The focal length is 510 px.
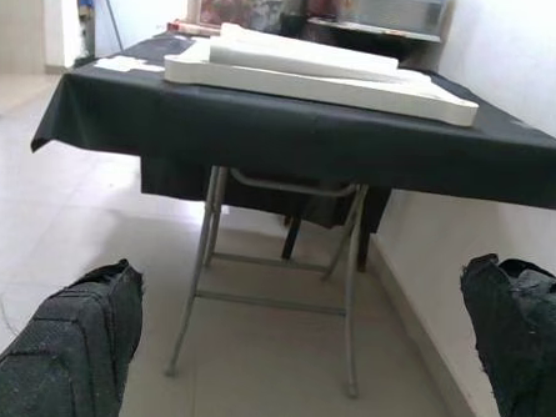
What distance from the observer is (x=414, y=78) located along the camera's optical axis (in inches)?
36.48

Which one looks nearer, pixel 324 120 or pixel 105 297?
pixel 105 297

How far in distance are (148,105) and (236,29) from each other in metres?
0.443

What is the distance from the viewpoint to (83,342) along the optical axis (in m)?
0.075

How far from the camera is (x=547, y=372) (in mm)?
77

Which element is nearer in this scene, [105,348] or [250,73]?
[105,348]

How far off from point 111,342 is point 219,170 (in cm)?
111.2

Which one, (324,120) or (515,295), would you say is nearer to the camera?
(515,295)

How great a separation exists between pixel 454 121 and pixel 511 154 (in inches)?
4.32

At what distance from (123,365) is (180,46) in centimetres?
117.5

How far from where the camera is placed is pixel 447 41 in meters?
1.436

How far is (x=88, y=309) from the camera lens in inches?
3.14

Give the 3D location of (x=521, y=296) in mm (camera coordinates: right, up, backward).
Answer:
(40, -15, -84)

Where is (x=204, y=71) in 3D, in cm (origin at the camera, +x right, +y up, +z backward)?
(-12.0, 22.1, -82.8)

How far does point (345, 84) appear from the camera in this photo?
0.846m

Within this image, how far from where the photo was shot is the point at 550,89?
0.993 meters

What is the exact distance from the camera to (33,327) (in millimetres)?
76

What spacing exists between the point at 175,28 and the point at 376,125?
1195 millimetres

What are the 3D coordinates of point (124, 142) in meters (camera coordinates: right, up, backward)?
(-0.232, 0.098, -0.764)

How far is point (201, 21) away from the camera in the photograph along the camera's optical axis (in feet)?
5.856
